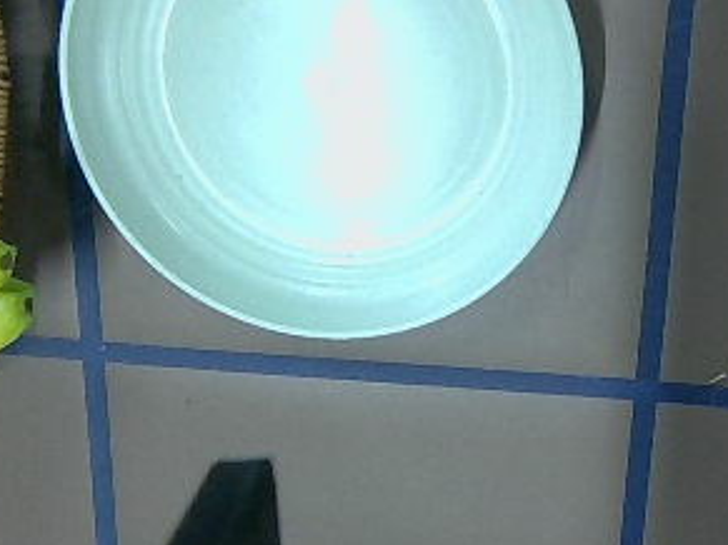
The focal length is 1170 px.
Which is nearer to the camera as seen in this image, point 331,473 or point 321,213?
point 321,213

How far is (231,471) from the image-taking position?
0.476 feet

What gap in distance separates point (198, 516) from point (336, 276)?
1.139ft

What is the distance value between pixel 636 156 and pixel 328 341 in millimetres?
152

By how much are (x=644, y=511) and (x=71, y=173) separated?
28.0cm

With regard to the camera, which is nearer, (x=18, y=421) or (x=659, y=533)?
(x=659, y=533)

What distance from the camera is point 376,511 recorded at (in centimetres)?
53.3

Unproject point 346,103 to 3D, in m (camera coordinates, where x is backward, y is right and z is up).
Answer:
(-0.457, -0.007, 0.065)

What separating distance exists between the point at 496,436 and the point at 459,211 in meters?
0.108

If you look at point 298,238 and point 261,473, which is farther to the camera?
point 298,238

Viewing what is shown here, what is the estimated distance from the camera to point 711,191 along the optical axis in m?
0.446

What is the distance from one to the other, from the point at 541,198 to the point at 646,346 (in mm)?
86

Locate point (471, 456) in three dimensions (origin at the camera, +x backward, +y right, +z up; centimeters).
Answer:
(-51.3, 4.7, -8.0)

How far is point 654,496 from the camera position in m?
0.503

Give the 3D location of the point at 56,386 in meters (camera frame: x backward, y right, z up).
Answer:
(-0.540, -0.132, -0.049)

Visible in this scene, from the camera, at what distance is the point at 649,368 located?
48.1 cm

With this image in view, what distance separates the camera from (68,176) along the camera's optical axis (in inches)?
19.68

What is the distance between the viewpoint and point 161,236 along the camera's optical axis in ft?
1.572

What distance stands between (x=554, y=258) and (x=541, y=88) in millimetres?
77

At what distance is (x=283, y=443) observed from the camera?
52.9cm

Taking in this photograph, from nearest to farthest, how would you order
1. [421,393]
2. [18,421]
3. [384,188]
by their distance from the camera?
[384,188] → [421,393] → [18,421]

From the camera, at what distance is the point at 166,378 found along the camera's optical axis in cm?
52.8

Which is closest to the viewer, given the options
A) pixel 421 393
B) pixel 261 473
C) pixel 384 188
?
pixel 261 473
